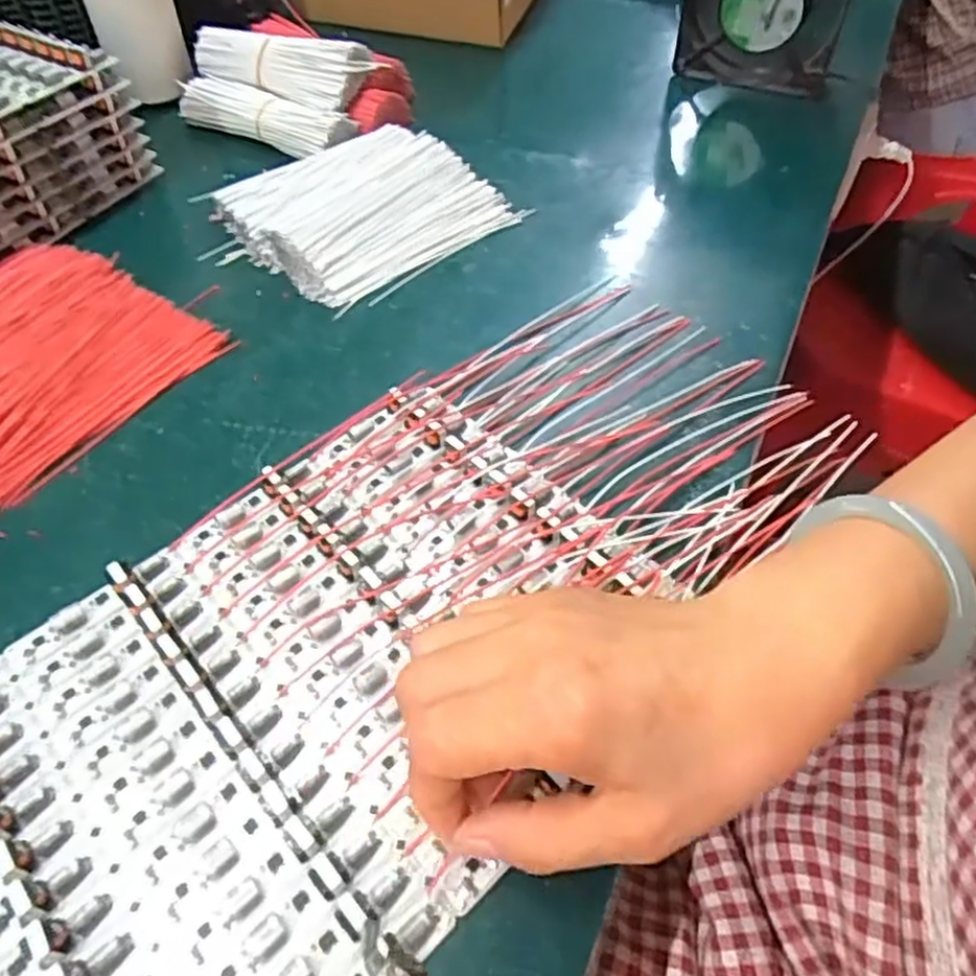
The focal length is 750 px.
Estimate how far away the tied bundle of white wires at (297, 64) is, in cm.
56.0
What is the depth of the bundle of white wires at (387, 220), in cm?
49.2
